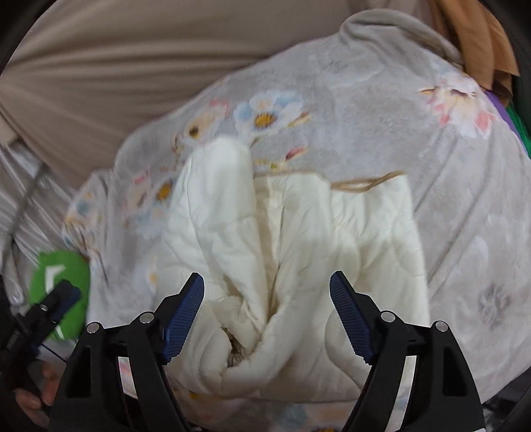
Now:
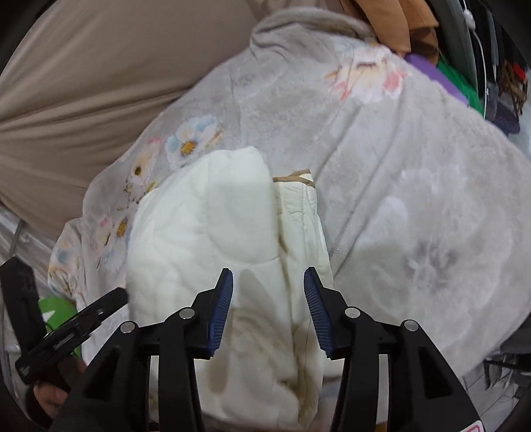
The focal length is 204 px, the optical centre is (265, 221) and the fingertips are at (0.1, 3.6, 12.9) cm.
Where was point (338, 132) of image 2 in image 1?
[443, 158]
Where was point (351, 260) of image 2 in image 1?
[444, 287]
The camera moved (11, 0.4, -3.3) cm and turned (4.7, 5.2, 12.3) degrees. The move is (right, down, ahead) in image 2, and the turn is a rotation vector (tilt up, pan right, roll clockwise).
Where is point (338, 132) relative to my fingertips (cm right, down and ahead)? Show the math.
Same point in image 1: (443, 158)
Lens distortion: too large to triangulate
Depth by eye ~ 27.1 cm
Right of the camera ~ 10.9 cm
Down from the camera ~ -13.3 cm
From the fingertips = (right, down, depth) - fingertips = (10.9, -13.3, 27.1) - (0.1, 3.6, 12.9) = (10.8, -16.9, 14.2) cm
Between the fingers? no
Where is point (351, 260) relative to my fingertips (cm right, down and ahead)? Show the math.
Same point in image 1: (444, 287)
Lens distortion: too large to triangulate
Depth by eye ~ 20.0 cm
Right of the camera ~ 9.1 cm
Down from the camera ~ 4.1 cm
From the fingertips = (right, down, depth) - fingertips = (9.1, 4.1, 20.0) - (0.1, 3.6, 12.9) = (9.0, 0.5, 7.1) cm
Between the fingers? no
